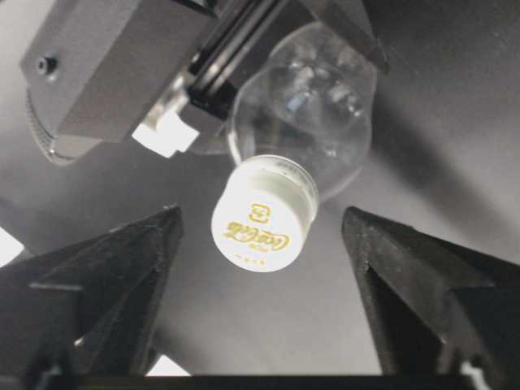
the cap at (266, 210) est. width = 3.0 cm
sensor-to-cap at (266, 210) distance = 16.5 cm
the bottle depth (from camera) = 21.7 cm
